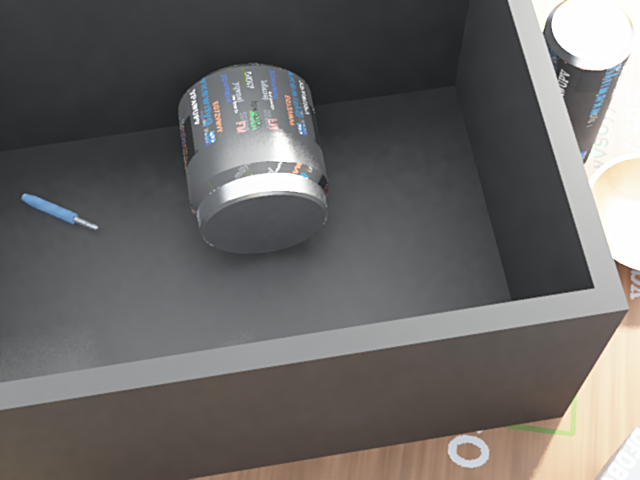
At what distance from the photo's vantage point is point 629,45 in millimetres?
650

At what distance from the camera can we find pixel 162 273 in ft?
2.394

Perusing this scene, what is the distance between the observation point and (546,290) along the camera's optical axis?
2.068ft

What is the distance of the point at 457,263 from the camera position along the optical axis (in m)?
0.731

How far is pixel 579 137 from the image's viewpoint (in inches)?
28.08

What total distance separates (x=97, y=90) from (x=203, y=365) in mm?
271

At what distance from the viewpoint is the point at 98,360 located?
70.3cm

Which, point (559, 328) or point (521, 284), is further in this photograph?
point (521, 284)

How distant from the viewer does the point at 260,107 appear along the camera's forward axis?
68.3cm

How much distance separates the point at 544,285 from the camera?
0.633m

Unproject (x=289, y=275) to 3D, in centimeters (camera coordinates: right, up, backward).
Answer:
(-2.0, -2.3, -72.9)

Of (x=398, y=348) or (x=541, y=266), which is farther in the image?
(x=541, y=266)

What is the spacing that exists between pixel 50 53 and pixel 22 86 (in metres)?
0.038

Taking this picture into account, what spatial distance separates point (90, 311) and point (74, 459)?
0.455 ft

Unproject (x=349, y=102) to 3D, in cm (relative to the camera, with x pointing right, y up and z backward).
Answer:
(2.1, 9.6, -78.7)

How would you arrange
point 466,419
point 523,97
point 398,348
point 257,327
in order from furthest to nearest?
point 257,327, point 466,419, point 523,97, point 398,348

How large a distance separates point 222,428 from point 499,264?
0.232 metres
